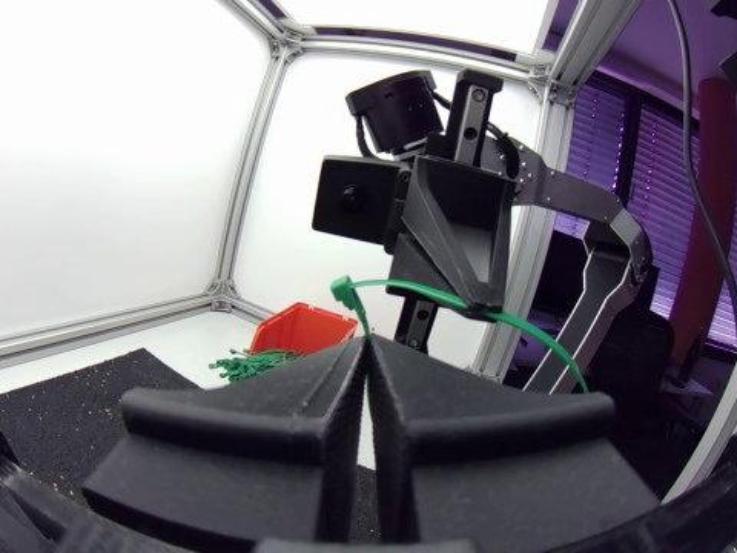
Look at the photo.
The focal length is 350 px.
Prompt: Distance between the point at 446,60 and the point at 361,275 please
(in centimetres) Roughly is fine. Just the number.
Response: 56

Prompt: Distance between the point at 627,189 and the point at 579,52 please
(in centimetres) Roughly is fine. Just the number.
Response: 210

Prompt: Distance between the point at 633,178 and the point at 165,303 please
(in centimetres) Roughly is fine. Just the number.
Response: 288

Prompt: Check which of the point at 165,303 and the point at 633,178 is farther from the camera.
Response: point at 633,178

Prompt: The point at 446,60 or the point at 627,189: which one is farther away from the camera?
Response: point at 627,189

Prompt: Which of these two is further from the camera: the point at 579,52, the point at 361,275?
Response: point at 361,275

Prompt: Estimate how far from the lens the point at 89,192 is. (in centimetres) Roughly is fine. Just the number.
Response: 46

